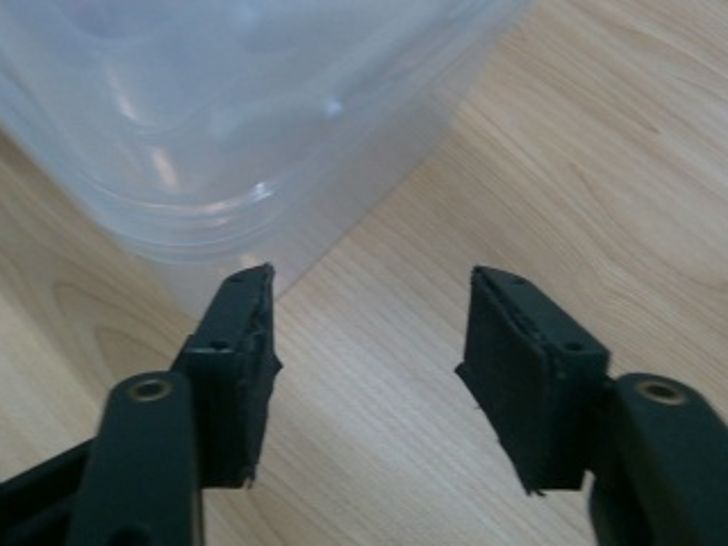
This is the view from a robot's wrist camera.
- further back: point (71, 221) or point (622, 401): point (71, 221)
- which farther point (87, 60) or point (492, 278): point (87, 60)
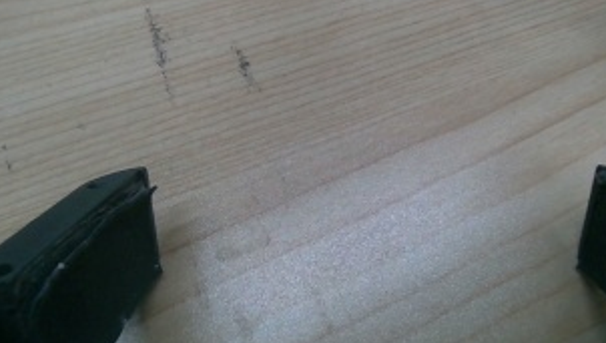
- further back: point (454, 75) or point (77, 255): point (454, 75)
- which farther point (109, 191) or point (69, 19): point (69, 19)
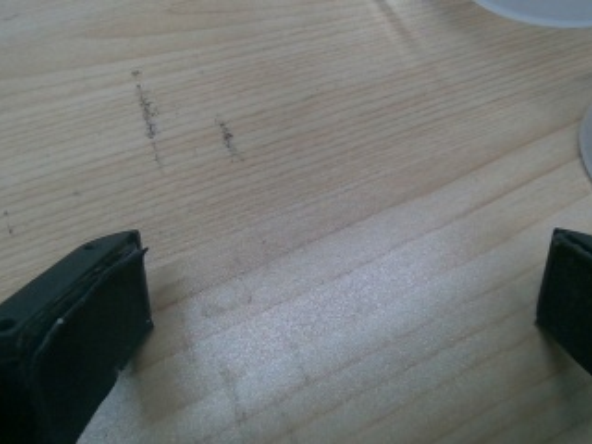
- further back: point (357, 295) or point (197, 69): point (197, 69)
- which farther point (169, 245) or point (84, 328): point (169, 245)
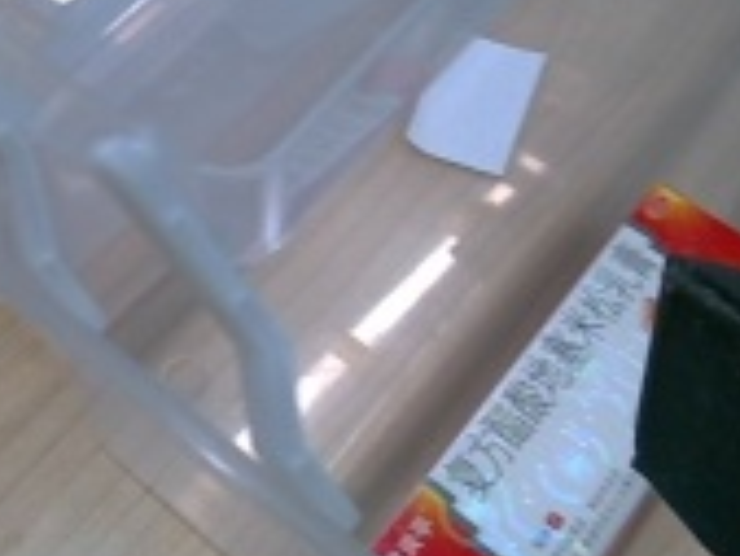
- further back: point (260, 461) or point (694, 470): point (260, 461)
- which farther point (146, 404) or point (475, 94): point (475, 94)
